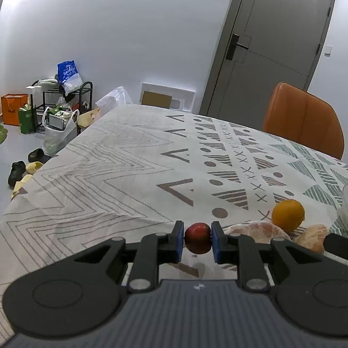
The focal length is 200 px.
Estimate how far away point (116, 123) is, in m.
0.353
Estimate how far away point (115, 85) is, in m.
1.514
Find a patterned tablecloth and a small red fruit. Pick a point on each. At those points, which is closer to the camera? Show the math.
Patterned tablecloth: at (115, 171), depth ≈ 23.7 cm
Small red fruit: at (197, 237), depth ≈ 12.7 cm
Depths: 12.7 < 23.7
Closer: small red fruit
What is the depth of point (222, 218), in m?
0.226
